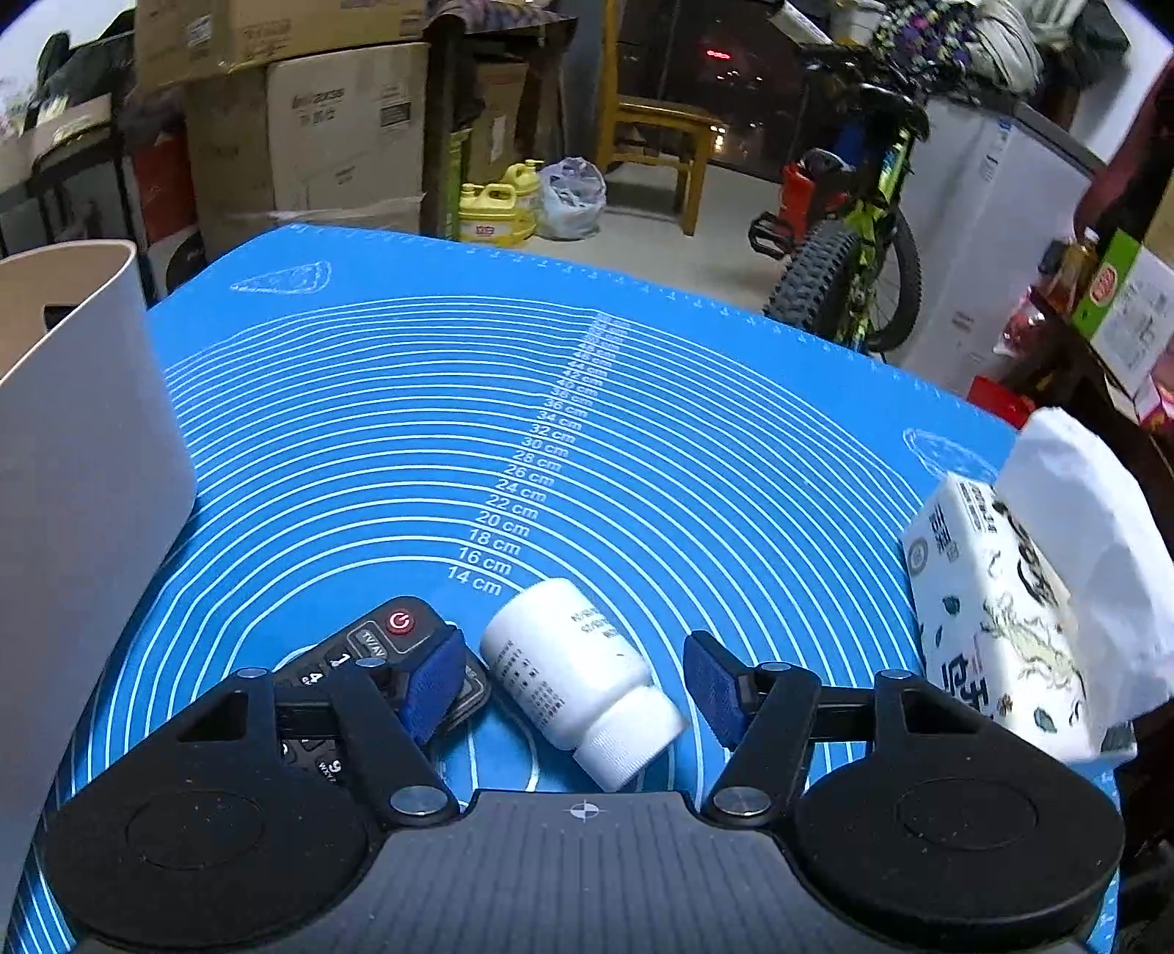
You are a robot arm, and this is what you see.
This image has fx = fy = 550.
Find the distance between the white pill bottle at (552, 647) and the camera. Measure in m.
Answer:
~0.152 m.
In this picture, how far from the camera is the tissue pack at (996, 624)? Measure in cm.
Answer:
~15.5 cm.
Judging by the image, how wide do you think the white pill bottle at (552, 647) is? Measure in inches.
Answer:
~1.4 in.
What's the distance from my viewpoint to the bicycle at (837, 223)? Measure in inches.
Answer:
~19.7 in.
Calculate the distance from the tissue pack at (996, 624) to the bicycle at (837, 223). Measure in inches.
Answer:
~20.5 in.
